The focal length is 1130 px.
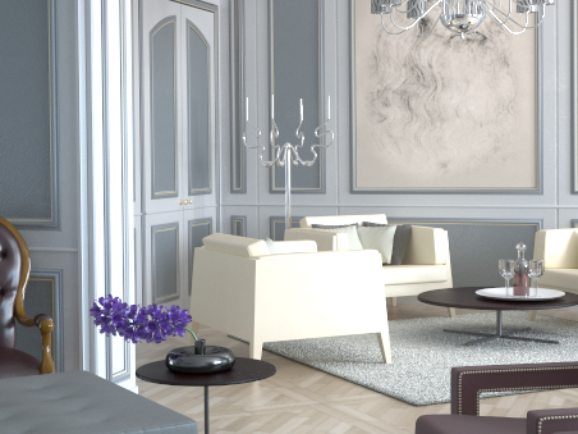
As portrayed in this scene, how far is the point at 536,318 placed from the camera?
689 centimetres

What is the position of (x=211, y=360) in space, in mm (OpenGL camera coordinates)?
(-222, -410, -3268)

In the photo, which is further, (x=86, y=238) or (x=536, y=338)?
(x=536, y=338)

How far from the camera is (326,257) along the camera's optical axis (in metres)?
5.33

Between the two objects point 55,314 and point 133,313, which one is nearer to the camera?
point 133,313

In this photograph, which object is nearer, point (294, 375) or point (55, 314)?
point (55, 314)

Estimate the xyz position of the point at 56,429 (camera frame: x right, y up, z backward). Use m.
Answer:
(-0.56, -0.51, -2.74)

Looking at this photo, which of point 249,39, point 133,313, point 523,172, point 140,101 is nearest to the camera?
point 133,313

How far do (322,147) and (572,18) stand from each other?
1854 millimetres

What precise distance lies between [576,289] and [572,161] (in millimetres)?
1168

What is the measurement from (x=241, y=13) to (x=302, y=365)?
3.26m

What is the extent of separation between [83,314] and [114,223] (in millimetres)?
379

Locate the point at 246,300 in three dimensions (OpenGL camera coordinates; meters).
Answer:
(-0.20, -0.38, -5.26)

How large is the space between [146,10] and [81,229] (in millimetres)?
2942

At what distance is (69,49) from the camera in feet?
14.1

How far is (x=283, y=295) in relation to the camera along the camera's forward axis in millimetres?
5230

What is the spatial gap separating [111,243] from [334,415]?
1098 mm

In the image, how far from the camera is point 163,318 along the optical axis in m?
3.34

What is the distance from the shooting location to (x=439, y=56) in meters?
7.49

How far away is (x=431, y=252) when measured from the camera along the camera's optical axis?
6916mm

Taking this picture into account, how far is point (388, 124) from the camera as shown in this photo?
25.1 ft

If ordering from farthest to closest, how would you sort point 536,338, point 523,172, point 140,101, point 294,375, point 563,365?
1. point 523,172
2. point 140,101
3. point 536,338
4. point 294,375
5. point 563,365

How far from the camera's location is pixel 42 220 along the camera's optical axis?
4375 millimetres
